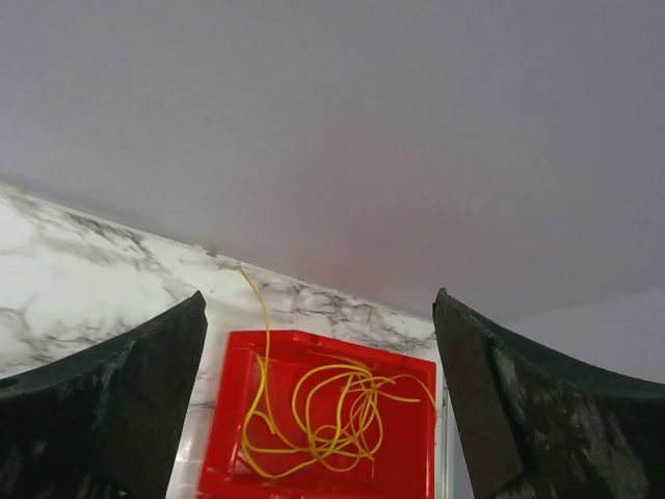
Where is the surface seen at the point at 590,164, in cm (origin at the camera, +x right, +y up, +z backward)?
(14.4, 4.9, -22.8)

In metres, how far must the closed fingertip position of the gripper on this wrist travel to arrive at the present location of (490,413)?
0.070

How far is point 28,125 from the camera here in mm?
262

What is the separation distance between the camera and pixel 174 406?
4.68 inches

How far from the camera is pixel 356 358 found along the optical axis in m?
0.343

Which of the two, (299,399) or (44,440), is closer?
(44,440)

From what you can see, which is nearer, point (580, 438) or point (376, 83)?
point (580, 438)

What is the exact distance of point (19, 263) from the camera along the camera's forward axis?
12.10 inches

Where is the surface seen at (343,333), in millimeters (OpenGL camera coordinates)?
(8, -85, -425)

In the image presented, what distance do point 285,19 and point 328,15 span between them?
0.063 feet

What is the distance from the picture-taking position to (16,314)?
29.7 cm

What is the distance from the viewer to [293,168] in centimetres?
26.8

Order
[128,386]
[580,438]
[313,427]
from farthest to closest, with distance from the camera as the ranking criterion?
1. [313,427]
2. [128,386]
3. [580,438]

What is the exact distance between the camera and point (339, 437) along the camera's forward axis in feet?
1.236

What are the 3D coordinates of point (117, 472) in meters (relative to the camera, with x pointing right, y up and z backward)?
(-0.048, -0.049, -0.089)

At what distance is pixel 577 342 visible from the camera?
15.97 inches

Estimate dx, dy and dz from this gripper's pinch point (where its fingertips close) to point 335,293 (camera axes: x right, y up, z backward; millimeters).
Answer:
(6, -25, -288)

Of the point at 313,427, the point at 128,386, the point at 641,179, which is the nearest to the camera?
the point at 128,386

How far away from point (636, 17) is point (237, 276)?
335 mm

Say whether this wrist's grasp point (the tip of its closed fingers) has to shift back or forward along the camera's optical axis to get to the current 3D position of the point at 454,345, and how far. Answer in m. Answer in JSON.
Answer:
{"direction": "back", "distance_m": 0.023}

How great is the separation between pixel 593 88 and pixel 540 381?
6.58 inches

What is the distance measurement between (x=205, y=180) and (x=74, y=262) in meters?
0.136

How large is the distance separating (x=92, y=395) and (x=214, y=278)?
30.5 cm

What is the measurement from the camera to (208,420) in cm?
33.6

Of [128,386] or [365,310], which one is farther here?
[365,310]

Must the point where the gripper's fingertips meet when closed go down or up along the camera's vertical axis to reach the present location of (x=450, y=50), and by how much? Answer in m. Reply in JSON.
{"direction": "up", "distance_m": 0.107}

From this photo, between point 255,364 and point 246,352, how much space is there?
12mm
